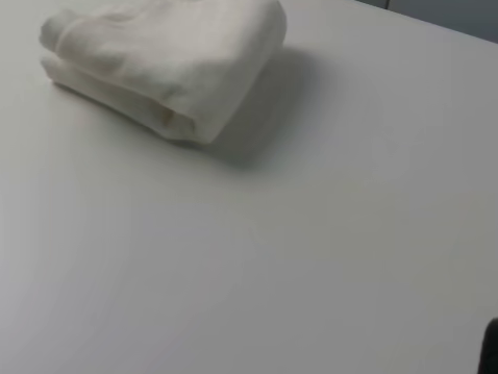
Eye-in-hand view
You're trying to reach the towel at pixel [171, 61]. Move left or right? Going by the photo, left.
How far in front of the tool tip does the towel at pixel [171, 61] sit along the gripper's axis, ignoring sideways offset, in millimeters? Roughly 410 mm.
